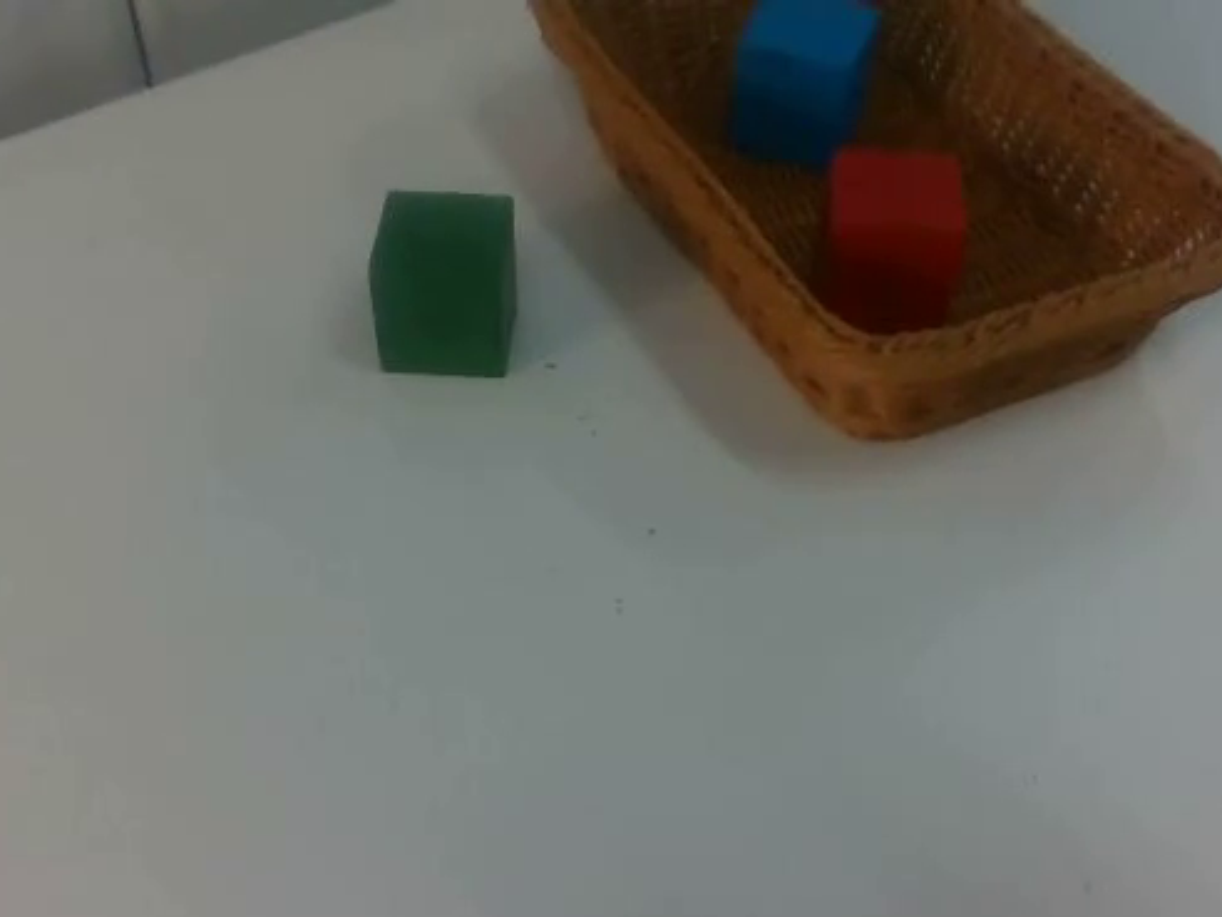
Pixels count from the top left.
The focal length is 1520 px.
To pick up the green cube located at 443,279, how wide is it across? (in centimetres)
5.4 cm
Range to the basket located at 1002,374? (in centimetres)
55.6 cm
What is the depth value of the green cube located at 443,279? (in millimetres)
558 mm
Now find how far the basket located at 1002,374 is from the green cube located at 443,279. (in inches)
8.1 in
